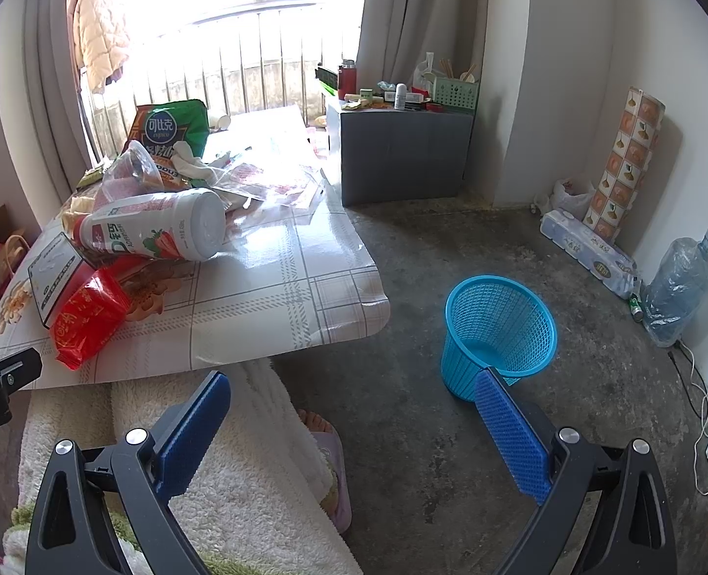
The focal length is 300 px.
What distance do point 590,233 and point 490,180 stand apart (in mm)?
522

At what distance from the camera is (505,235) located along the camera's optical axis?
1.118 m

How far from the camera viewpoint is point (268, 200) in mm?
323

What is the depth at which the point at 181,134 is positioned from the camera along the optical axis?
34.9cm

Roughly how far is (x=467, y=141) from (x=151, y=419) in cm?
132.8

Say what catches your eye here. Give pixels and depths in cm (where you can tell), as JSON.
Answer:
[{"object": "tabletop", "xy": [275, 241], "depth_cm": 27.8}, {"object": "blue mesh plastic basket", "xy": [498, 333]}]

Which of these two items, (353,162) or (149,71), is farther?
(149,71)

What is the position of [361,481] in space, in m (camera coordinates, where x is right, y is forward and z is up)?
(0.016, 0.529, -0.399)

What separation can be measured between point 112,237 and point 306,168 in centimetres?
27.0

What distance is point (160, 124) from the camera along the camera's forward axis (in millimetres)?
333

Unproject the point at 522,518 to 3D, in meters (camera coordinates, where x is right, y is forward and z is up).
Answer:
(0.369, 0.434, -0.500)

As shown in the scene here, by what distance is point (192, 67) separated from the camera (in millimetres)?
1505

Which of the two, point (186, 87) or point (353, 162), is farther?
point (186, 87)

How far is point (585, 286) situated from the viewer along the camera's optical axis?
3.016 feet

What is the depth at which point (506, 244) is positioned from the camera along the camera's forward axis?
1.070m

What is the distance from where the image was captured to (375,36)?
3.163 feet

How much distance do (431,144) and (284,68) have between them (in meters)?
1.454

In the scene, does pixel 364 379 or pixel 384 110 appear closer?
pixel 364 379
